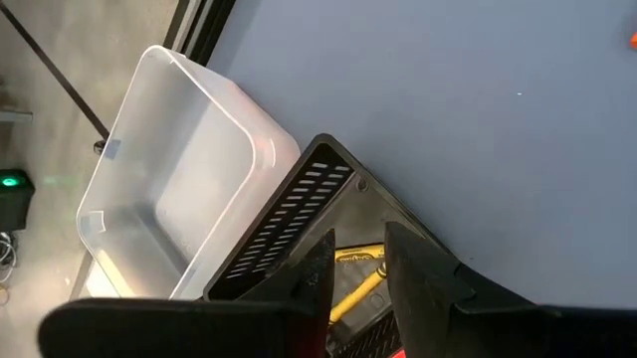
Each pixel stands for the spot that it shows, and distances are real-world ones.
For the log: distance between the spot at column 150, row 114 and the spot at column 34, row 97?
2940 millimetres

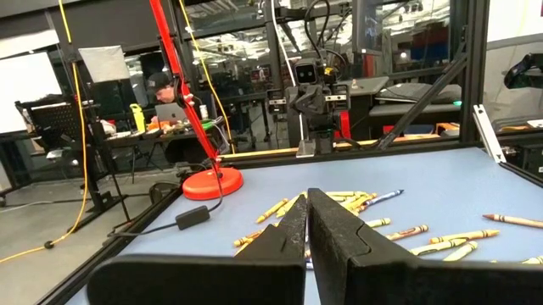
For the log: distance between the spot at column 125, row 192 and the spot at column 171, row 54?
3335 millimetres

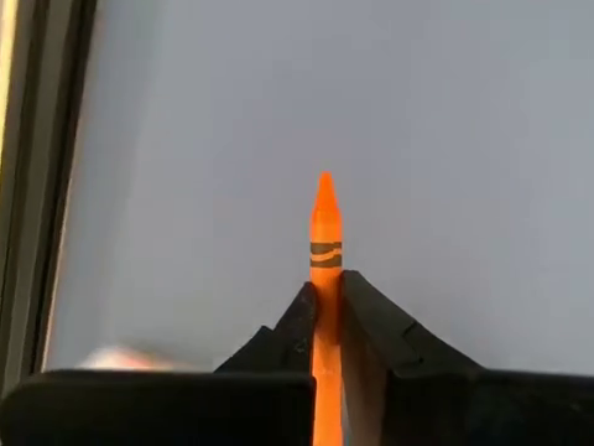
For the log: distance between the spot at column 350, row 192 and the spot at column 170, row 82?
90 millimetres

